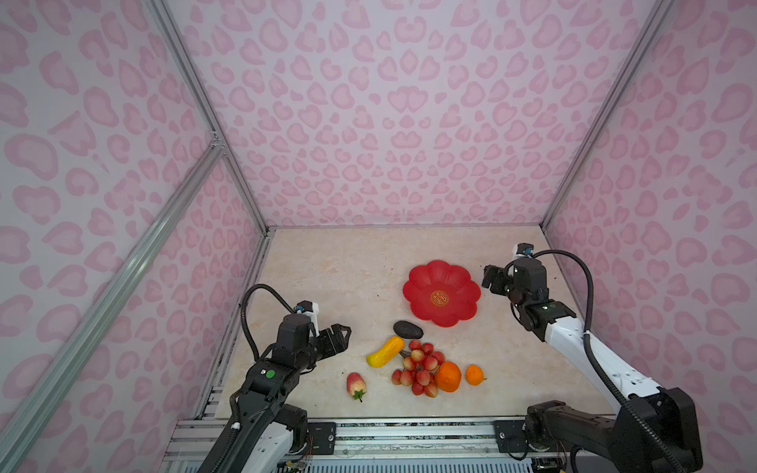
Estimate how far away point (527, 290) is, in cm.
64.1
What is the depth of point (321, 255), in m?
1.144
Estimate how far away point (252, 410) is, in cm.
49.7
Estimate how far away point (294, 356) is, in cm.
58.4
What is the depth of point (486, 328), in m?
0.949
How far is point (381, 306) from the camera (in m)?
0.994
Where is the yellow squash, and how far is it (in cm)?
(377, 359), 84.1 cm
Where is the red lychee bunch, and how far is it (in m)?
(422, 364), 0.796 m
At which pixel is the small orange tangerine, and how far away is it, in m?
(474, 374), 0.811 m
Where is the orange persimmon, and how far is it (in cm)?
(448, 375), 79.2 cm
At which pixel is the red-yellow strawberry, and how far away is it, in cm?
(356, 385), 79.2 cm
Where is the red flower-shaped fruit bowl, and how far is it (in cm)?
(443, 294), 102.3 cm
